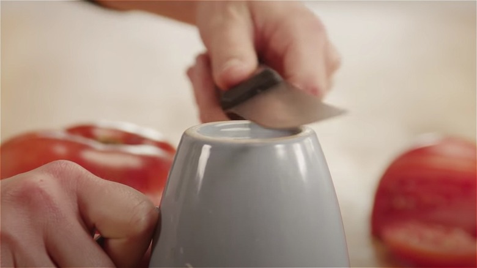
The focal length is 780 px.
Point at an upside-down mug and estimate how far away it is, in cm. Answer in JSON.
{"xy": [248, 201], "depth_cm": 31.4}
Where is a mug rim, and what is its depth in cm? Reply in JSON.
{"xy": [246, 139], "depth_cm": 32.5}
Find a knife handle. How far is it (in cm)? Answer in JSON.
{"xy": [249, 87], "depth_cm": 37.3}
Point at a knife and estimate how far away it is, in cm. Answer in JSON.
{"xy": [274, 101], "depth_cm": 35.3}
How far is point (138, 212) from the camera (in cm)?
34.1
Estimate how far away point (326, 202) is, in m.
0.330
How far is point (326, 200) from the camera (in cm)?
33.1
